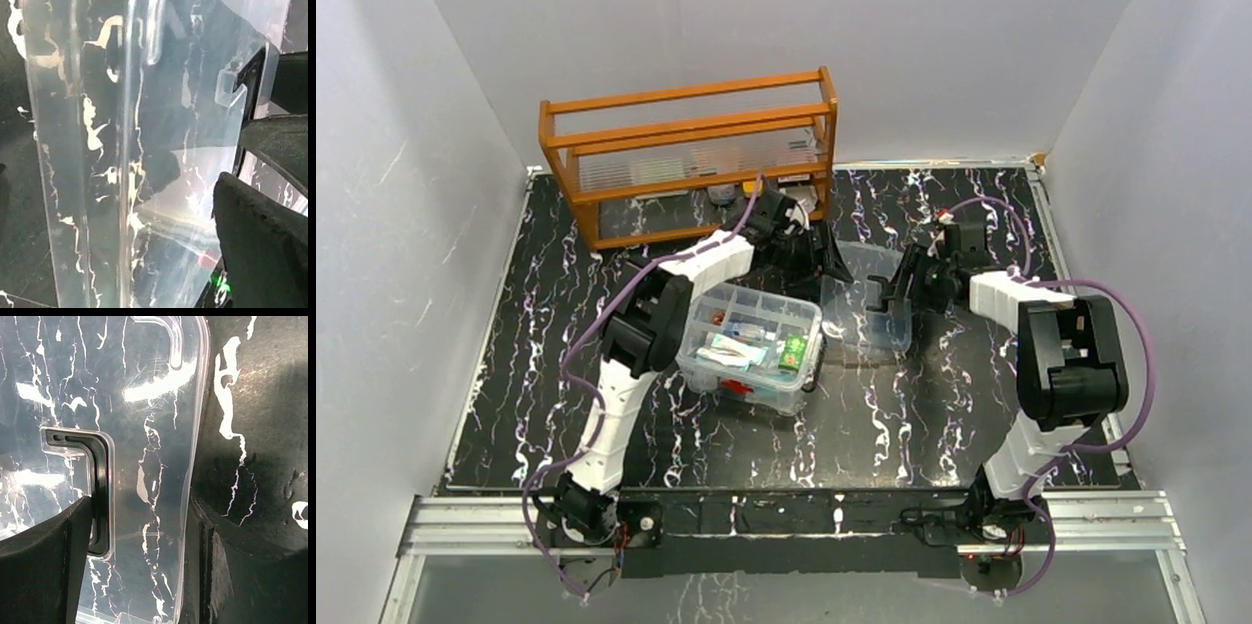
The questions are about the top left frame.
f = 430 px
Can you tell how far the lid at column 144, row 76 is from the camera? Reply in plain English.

Maybe 0.195 meters.

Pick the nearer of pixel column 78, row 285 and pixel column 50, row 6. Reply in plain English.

Pixel column 50, row 6, by the look of it.

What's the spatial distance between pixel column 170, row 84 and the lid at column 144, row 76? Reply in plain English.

I get 0.025 meters.

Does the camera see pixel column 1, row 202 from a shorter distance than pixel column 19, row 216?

yes

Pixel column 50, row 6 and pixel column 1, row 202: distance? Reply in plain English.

~0.066 meters

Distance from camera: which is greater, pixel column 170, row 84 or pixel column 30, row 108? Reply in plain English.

pixel column 170, row 84

